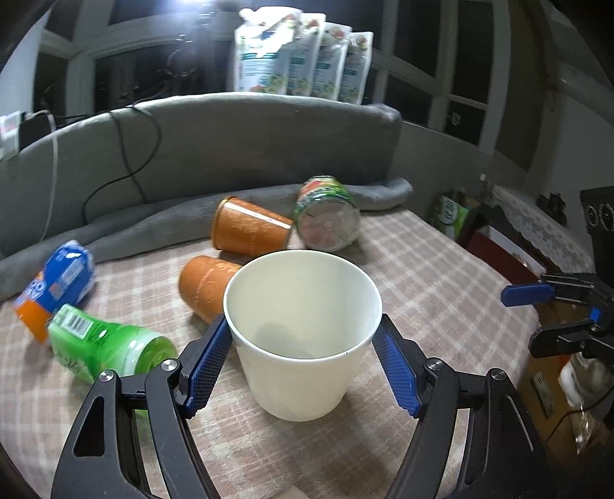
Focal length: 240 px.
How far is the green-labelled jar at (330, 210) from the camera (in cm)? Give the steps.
True size ~ 7.9 cm
Endpoints: (296, 231), (352, 198)
Size in pixels = sqrt((352 - 296)**2 + (231 - 198)**2) = 65 px
Distance = focal length * true size / size in pixels = 240 * 7.9 / 65 = 29.2 cm
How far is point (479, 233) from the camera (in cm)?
59.3
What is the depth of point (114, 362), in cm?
9.8
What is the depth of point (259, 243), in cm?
25.9
